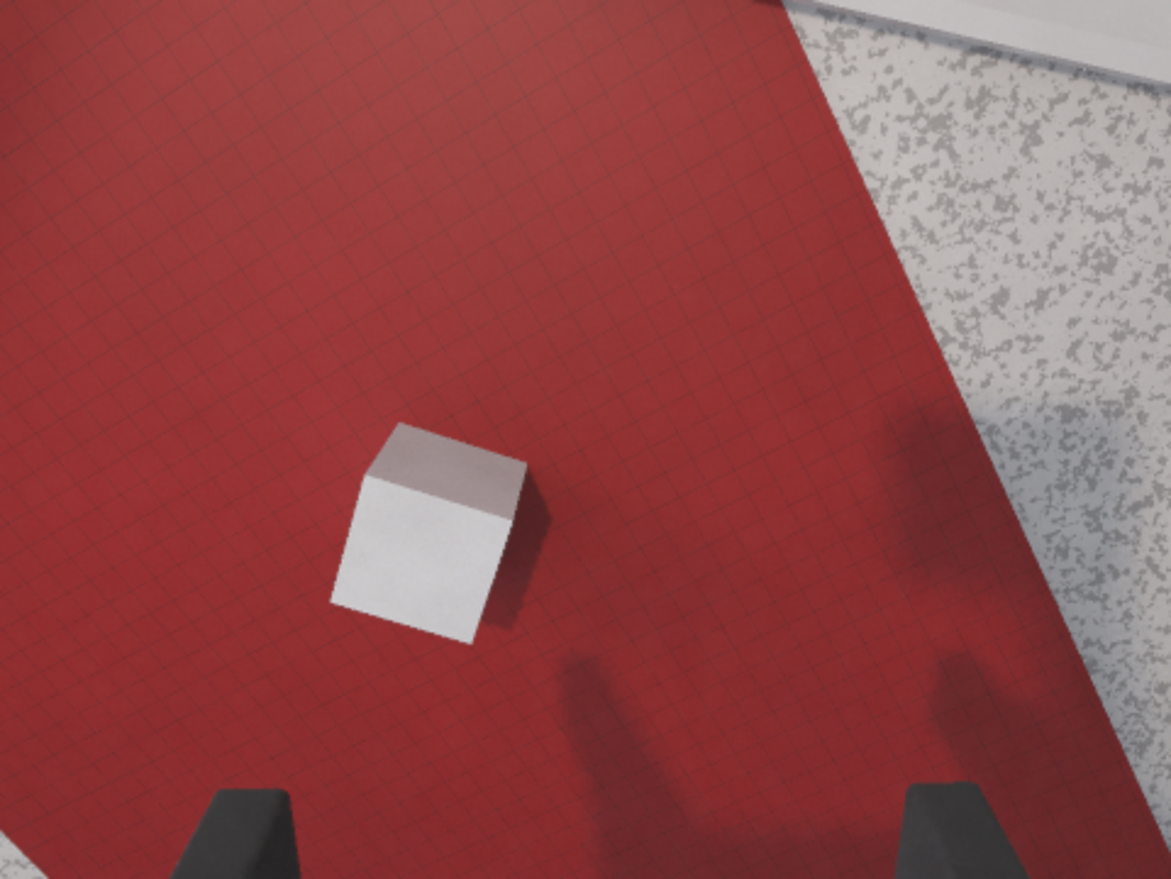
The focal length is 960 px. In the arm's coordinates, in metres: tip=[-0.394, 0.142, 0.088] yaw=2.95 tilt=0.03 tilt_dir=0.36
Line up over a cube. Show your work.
Cube: at (428, 533)
Going straight down, the gripper lands at: (614, 416)
Gap right in the image ≈ -0.048 m
Gap up in the image ≈ -0.019 m
Image right, in the arm's axes = (cos(yaw), sin(yaw)) = (cos(2.95), sin(2.95)) = (-0.982, 0.190)
Image up, in the arm's axes = (-sin(yaw), cos(yaw)) = (-0.190, -0.982)
Move = gap right · image right + gap up · image up = -0.048 · (-0.982, 0.190) + (-0.019) · (-0.190, -0.982) = (0.051, 0.010) m
New position = tip + move = (-0.394, 0.142) + (0.051, 0.010) = (-0.343, 0.152) m
Distance to move = √(0.051² + 0.010²) = 0.052 m
Lined up before moving (within 0.02 m)? 0.052 ≥ 0.02, so no
